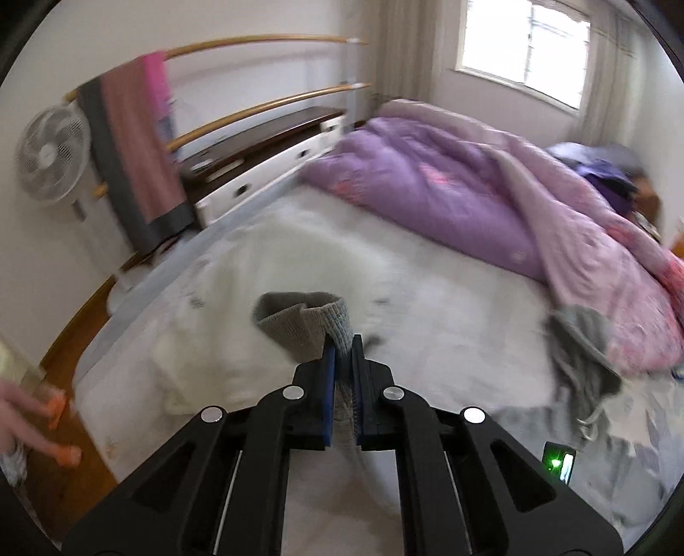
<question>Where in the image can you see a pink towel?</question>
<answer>(137, 140)</answer>
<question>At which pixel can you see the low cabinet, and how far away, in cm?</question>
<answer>(266, 158), 148 centimeters</answer>
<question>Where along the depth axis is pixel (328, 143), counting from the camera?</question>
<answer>195 centimeters.</answer>
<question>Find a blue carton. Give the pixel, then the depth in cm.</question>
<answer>This image doesn't seem to have a blue carton in it.</answer>
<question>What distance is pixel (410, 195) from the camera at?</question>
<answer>65 centimeters.</answer>
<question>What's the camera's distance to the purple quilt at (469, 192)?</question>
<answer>66 centimeters.</answer>
